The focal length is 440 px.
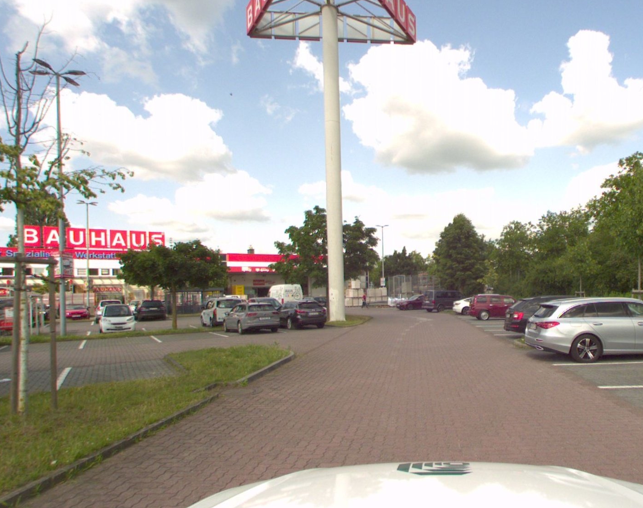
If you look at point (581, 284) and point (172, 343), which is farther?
point (581, 284)

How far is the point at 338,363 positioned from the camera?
10198mm

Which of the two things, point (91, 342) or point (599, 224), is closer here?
point (91, 342)

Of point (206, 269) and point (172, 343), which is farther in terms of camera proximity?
point (206, 269)

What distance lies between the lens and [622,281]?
71.6 ft

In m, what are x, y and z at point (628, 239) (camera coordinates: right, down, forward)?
(9.14, -0.51, 11.70)

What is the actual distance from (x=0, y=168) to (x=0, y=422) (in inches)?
111

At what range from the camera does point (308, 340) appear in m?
16.5

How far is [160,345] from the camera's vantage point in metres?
18.5

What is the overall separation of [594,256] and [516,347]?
1754cm

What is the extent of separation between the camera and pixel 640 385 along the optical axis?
6.15m

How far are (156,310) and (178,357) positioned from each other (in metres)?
25.5

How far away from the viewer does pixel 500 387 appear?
6694 mm

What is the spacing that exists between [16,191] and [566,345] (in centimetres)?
959

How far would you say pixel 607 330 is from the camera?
8.26 m

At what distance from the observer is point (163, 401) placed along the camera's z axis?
22.3 ft

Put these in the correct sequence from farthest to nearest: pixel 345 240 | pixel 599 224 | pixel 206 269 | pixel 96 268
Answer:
pixel 96 268, pixel 599 224, pixel 345 240, pixel 206 269

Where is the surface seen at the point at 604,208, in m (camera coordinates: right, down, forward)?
(26.04, -4.46, 36.85)

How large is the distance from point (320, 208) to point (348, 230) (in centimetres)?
249

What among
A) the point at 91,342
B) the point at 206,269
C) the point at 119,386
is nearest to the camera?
the point at 119,386

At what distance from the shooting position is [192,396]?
6947 mm

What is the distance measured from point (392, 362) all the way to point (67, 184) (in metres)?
6.75

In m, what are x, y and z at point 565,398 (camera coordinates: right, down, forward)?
(3.53, 2.07, 5.73)
